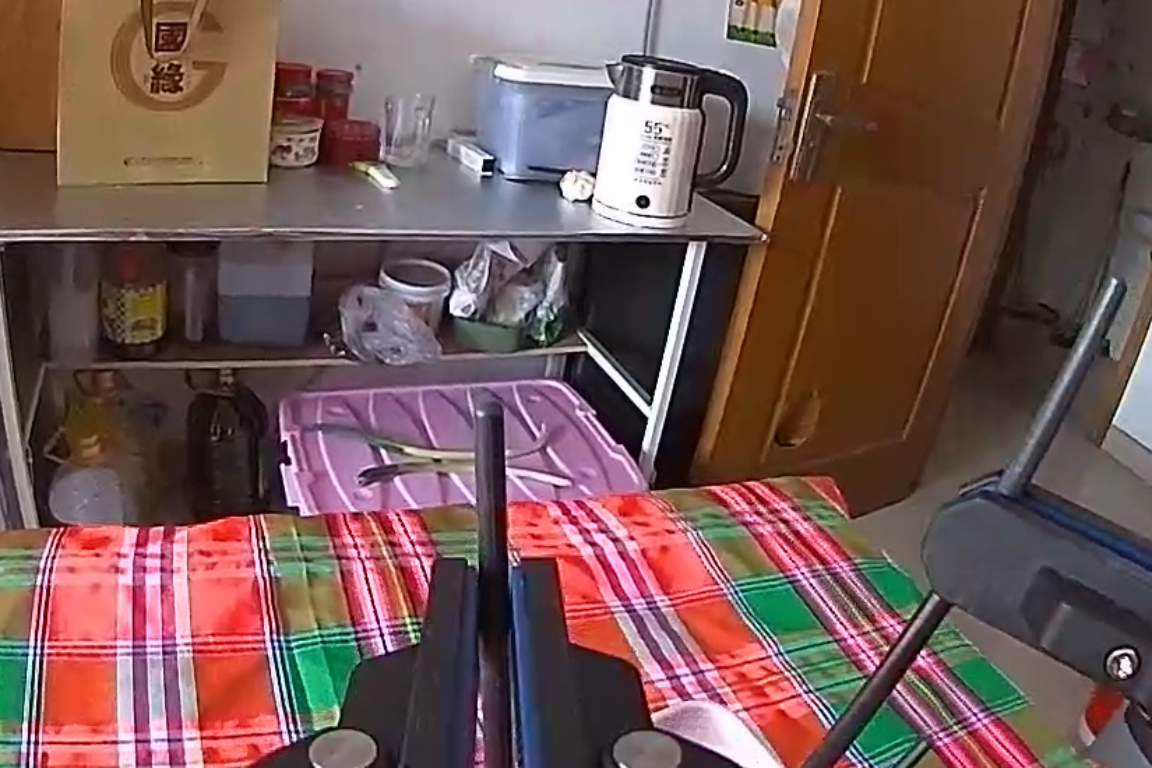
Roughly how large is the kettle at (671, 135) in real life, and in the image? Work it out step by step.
Real size ≈ 23.7 cm
Edge pixels: (662, 223), (680, 62)
Size in pixels = √((680 - 662)² + (223 - 62)²) = 162 px
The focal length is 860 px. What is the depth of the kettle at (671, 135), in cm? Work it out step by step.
Distance = focal length · real size / size in pixels = 860 · 23.7 / 162 = 125.8 cm
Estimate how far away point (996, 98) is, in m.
1.487
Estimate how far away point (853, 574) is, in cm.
57.9
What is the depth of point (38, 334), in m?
1.247
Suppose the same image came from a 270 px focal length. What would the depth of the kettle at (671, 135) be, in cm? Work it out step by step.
Distance = focal length · real size / size in pixels = 270 · 23.7 / 162 = 39.5 cm
